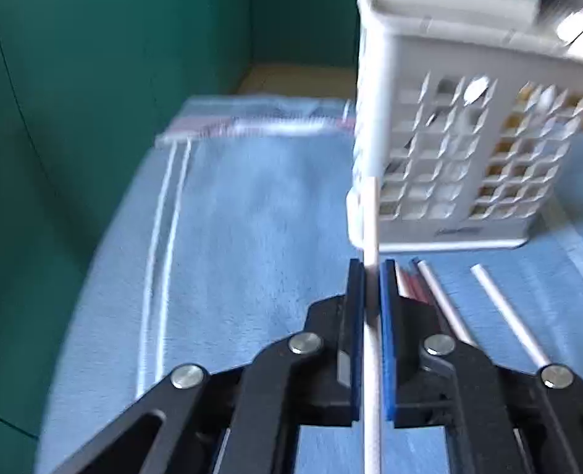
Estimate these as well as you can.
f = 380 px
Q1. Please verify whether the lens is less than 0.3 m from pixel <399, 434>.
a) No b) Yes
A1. b)

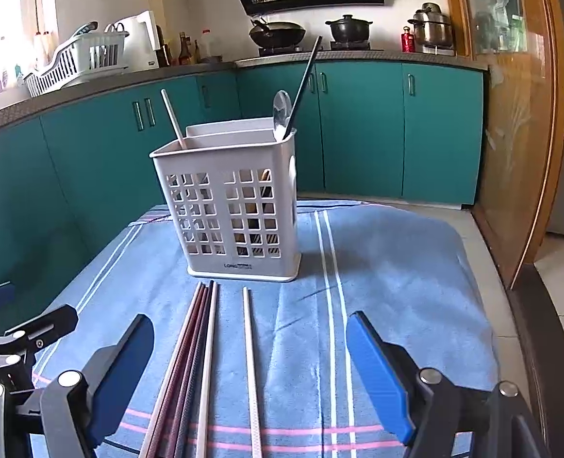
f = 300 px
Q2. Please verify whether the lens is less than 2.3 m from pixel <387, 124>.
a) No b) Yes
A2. b)

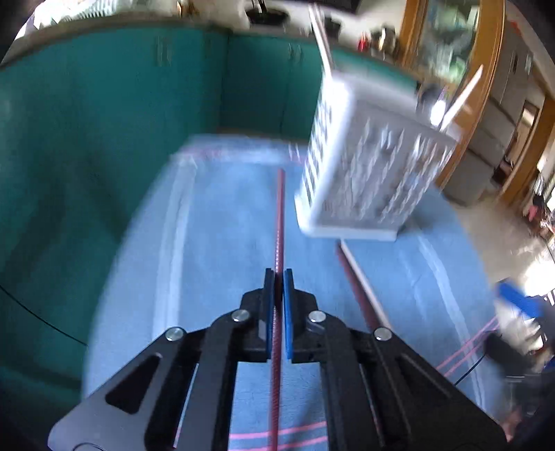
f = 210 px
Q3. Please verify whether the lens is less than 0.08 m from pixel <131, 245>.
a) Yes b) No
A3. b)

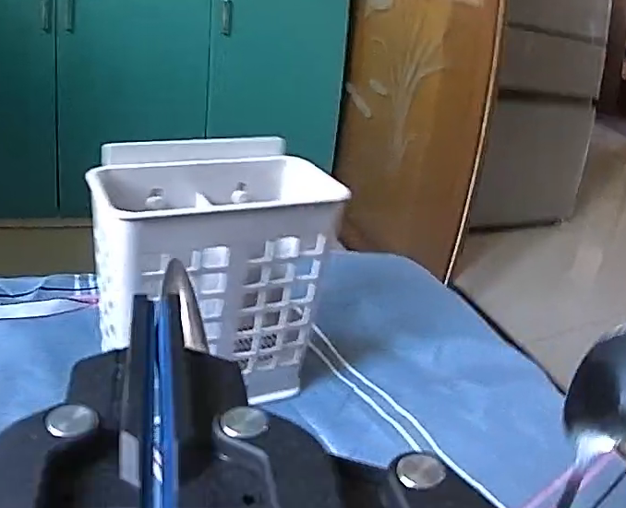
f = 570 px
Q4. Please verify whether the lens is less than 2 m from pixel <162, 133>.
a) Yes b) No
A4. a)

